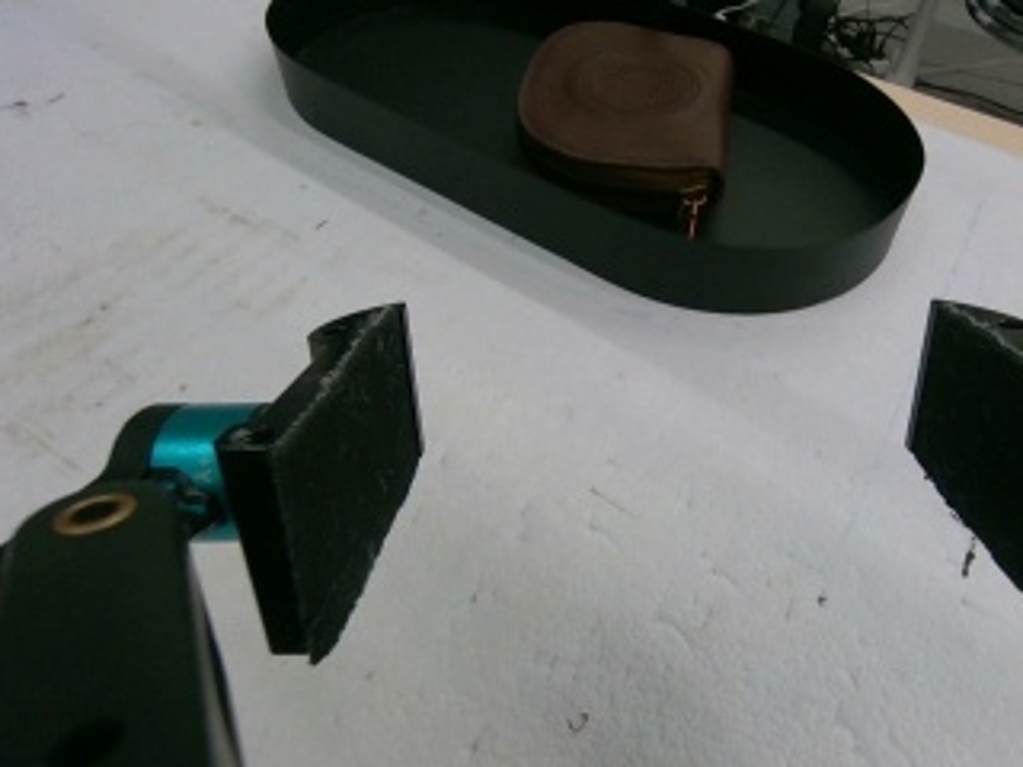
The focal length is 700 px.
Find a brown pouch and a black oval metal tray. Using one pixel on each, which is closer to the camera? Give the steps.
Brown pouch: pixel (628, 87), depth ≈ 27.8 cm
Black oval metal tray: pixel (401, 71), depth ≈ 33.2 cm
Depths: 27.8 < 33.2
Closer to the camera: brown pouch
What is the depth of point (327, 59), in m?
0.33
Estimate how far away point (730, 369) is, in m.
0.22
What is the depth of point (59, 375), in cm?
20.3
